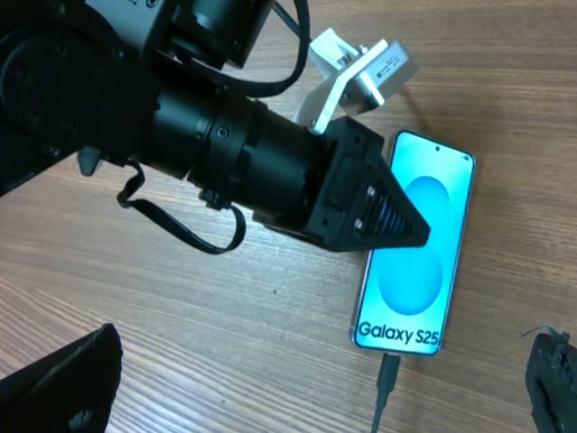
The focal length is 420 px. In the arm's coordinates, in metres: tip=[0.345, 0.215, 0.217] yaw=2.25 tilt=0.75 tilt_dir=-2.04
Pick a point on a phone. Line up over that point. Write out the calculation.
Phone: at (431, 277)
Spot straight below the gripper: (435, 320)
Offset right in the image ≈ -0.001 m
Offset up in the image ≈ 0.029 m
Image right, in the arm's axes = (cos(yaw), sin(yaw)) = (cos(2.25), sin(2.25)) = (-0.628, 0.778)
Image up, in the arm's axes = (-sin(yaw), cos(yaw)) = (-0.778, -0.628)
Move = offset right × image right + offset up × image up = -0.001 × (-0.628, 0.778) + 0.029 × (-0.778, -0.628) = (-0.022, -0.019) m
Target = tip + move = (0.345, 0.215) + (-0.022, -0.019) = (0.323, 0.196) m
Distance to move = √((-0.022)² + (-0.019)²) = 0.029 m
Lined up before the move (within 0.02 m)? 0.029 ≥ 0.02, so no
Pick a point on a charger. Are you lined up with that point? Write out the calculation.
Charger: at (388, 380)
Spot straight below the gripper: (435, 320)
Offset right in the image ≈ -0.035 m
Offset up in the image ≈ -0.041 m
Image right, in the arm's axes = (cos(yaw), sin(yaw)) = (cos(2.25), sin(2.25)) = (-0.628, 0.778)
Image up, in the arm's axes = (-sin(yaw), cos(yaw)) = (-0.778, -0.628)
Move = offset right × image right + offset up × image up = -0.035 × (-0.628, 0.778) + (-0.041) × (-0.778, -0.628) = (0.054, -0.001) m
Target = tip + move = (0.345, 0.215) + (0.054, -0.001) = (0.399, 0.214) m
Distance to move = √(0.054² + (-0.001)²) = 0.054 m
Lined up (within 0.02 m)? 0.054 ≥ 0.02, so no
